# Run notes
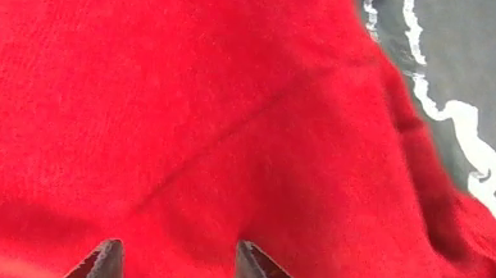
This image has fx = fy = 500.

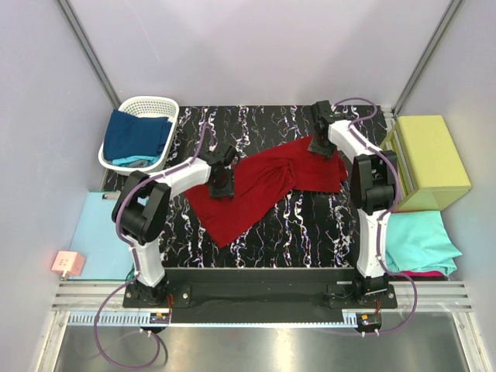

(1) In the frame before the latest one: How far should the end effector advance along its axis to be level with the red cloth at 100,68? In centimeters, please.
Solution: It's 4.4 cm.
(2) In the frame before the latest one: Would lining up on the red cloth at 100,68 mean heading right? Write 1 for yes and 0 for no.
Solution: 0
